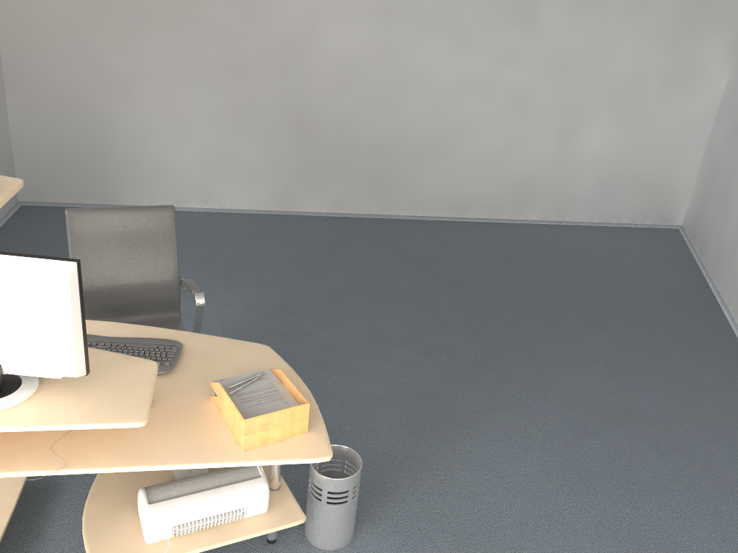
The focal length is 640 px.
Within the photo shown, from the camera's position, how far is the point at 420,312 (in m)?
4.68

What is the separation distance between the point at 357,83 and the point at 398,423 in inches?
146

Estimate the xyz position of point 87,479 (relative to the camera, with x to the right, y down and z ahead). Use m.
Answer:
(-1.24, 0.90, 2.82)

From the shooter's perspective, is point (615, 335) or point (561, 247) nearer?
point (615, 335)

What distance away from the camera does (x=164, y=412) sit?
2133mm

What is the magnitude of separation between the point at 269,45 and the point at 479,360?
3.48m

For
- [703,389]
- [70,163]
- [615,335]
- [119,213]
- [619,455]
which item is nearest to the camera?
[119,213]

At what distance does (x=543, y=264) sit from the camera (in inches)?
230

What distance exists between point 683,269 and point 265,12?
4.54 meters

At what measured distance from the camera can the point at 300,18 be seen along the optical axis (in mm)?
5709

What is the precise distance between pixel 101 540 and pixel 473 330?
9.47 ft

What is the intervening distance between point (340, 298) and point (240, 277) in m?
0.81

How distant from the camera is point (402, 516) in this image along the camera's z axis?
280 centimetres

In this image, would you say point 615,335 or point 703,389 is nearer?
point 703,389

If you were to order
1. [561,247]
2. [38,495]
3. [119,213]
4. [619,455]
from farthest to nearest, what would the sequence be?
[561,247], [619,455], [119,213], [38,495]

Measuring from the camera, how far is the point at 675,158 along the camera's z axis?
7000 mm

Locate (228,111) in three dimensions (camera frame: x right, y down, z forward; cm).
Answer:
(-130, -153, 592)

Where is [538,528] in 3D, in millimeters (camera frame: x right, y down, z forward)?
(748, 1114, 2818)

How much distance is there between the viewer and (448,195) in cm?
668

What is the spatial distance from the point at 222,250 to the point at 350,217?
63.6 inches

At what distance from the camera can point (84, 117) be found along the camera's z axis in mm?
5710

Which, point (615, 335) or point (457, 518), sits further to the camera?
point (615, 335)

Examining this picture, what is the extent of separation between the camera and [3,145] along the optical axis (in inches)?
217
